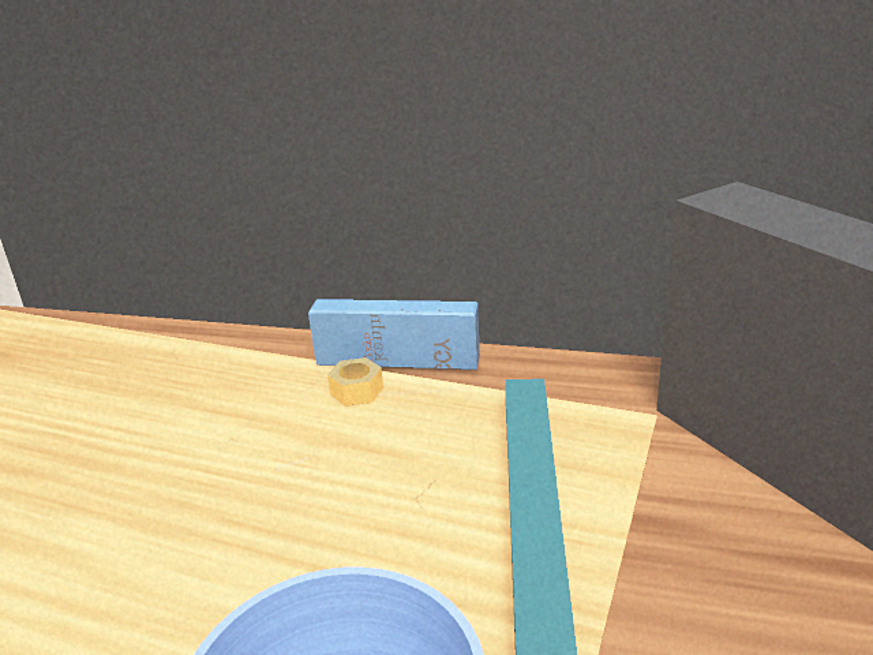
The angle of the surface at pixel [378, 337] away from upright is 0°.
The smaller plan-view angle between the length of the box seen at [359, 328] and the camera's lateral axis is 8°.
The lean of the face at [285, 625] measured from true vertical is 8°.
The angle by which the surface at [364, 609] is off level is 82°.
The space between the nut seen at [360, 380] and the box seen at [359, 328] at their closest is 0.7 cm.
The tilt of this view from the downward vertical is 61°.
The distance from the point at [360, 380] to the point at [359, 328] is 2.3 cm.
